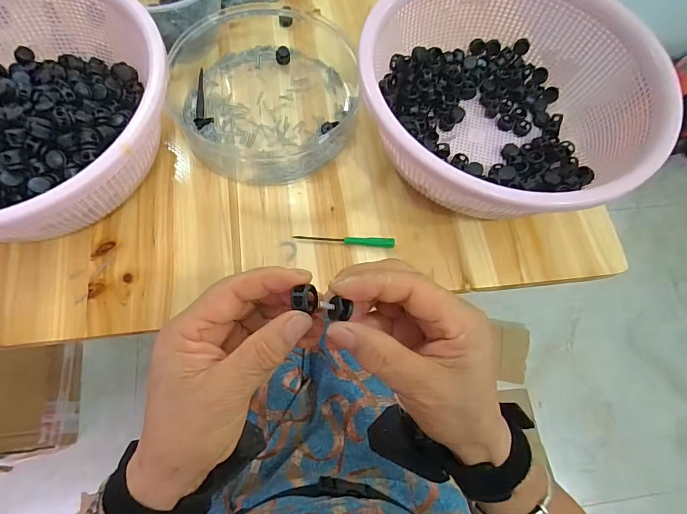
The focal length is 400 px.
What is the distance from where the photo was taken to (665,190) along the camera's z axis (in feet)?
4.435

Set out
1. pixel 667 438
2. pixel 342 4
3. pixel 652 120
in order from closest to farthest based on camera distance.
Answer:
pixel 652 120
pixel 342 4
pixel 667 438

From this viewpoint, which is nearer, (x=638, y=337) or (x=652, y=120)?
(x=652, y=120)

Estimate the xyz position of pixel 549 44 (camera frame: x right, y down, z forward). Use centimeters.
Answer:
(47.5, -49.2, 95.2)

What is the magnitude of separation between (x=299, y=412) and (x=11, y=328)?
374 mm

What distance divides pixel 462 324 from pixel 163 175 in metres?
0.342

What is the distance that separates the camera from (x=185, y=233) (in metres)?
0.390

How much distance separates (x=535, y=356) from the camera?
1.161 m

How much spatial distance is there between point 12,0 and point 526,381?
133.0cm

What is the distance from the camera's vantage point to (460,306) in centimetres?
21.5

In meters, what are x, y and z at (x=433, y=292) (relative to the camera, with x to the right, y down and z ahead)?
(0.047, 0.019, 0.213)

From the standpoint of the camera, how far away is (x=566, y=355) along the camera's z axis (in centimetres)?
117.1

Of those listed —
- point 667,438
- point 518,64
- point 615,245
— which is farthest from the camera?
point 667,438

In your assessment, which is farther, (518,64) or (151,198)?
(518,64)

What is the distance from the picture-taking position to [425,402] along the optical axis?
0.687 ft

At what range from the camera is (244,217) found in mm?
401

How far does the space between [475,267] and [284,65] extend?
1.053ft

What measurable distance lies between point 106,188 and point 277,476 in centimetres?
36.2

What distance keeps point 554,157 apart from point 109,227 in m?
0.466

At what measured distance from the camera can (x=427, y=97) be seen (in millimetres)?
450

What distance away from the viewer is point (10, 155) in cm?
32.6

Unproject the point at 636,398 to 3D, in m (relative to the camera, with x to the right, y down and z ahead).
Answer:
(0.850, 0.413, 1.188)
